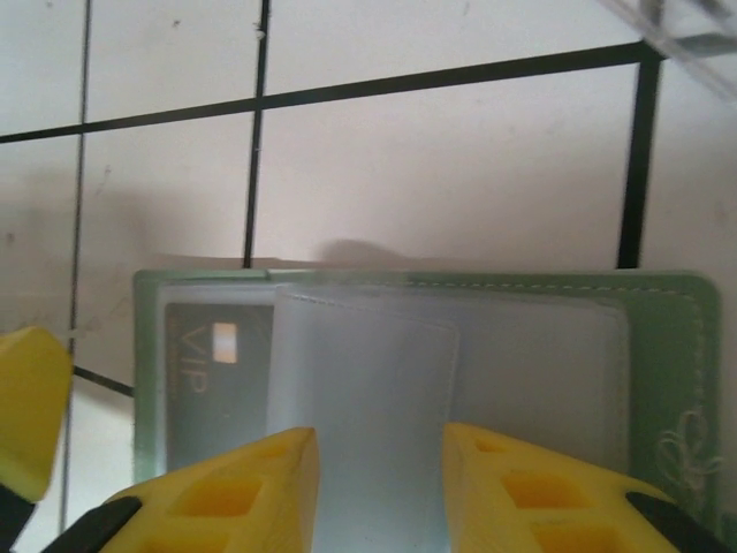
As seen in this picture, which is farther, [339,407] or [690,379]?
[339,407]

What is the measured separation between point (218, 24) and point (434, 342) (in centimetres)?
12.1

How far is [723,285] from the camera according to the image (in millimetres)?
78

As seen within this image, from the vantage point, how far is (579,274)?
89mm

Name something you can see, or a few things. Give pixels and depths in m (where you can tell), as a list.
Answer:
- card holder (674,347): 0.080 m
- clear sleeve (358,393)

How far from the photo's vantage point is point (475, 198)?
0.101 meters

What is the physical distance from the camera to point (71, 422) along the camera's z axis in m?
0.192

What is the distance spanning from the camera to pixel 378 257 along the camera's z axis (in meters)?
0.114

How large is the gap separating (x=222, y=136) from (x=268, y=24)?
35mm

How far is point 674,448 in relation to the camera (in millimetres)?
80

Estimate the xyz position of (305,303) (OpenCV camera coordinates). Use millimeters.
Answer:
(-16, 6, 117)

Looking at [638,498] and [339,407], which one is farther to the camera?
[339,407]

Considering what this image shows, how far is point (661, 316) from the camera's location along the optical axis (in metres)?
0.081

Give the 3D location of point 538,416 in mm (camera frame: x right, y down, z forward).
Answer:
(34, 27, 90)

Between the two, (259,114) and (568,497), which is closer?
(568,497)

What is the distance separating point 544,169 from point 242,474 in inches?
3.16

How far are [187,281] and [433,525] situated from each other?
9.6cm

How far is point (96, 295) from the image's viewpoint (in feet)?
0.593
